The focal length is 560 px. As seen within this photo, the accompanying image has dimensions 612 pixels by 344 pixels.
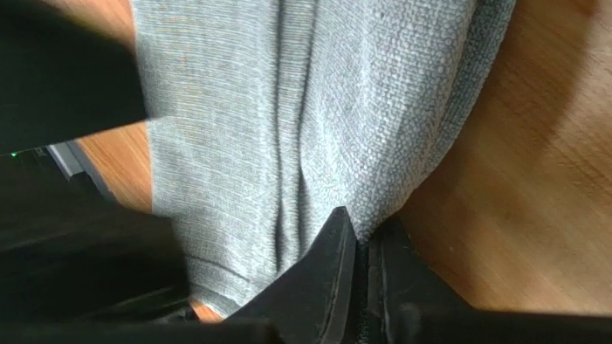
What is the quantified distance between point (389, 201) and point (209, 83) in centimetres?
10.7

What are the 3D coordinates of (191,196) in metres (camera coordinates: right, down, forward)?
(-0.046, 0.010, 0.239)

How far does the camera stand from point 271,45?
18.3 cm

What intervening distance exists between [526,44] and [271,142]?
9.9 cm

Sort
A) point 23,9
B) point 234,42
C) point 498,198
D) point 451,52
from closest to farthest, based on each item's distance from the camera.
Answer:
point 23,9
point 451,52
point 498,198
point 234,42

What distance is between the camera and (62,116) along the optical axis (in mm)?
94

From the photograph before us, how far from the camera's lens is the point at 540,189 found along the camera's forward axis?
0.434 feet

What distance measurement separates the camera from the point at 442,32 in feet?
0.387

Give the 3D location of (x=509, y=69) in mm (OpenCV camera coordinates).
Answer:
(48, -24, 128)

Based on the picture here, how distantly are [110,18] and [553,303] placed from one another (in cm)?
23.8

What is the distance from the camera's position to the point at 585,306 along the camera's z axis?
13.3 cm

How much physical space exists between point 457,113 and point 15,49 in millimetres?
95

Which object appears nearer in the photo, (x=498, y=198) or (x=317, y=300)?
(x=317, y=300)

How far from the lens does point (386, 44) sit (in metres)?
0.124

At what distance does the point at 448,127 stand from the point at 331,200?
5.3 cm

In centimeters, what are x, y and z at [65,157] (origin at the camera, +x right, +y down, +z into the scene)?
(-16.4, -1.0, 40.3)

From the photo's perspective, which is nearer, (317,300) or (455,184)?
(317,300)

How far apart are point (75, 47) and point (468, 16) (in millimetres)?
77

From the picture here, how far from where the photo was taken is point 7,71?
8.5 cm

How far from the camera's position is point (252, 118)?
20.2 cm

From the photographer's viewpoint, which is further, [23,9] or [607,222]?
[607,222]

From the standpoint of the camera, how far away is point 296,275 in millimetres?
100

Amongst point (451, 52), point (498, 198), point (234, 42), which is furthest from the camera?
point (234, 42)
